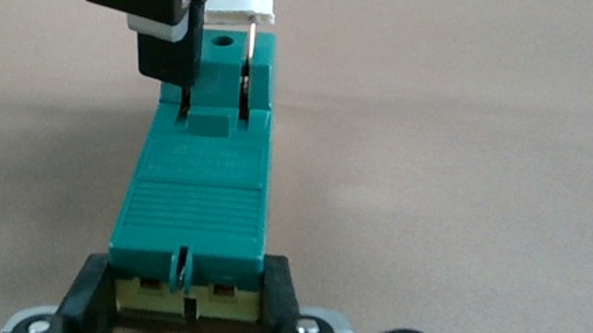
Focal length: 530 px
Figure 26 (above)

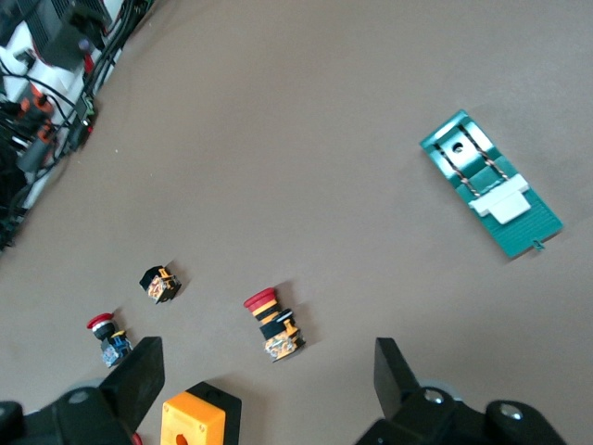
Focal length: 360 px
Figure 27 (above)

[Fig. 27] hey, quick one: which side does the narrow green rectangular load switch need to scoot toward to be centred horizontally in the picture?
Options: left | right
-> left
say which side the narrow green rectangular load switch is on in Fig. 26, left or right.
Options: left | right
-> left
